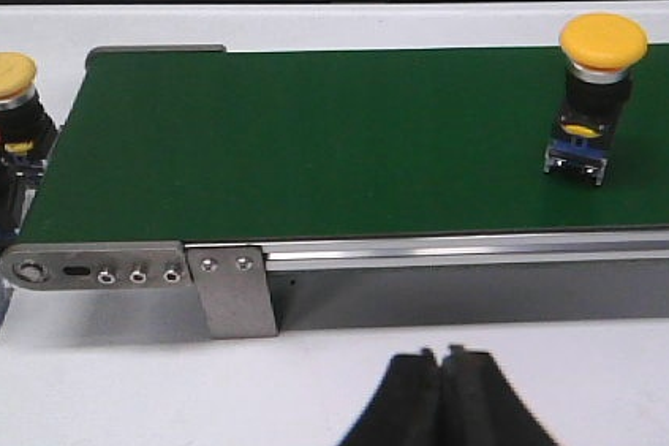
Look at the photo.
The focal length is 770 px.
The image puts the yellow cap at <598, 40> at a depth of 0.33 m.
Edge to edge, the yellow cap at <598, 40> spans 0.04 m.
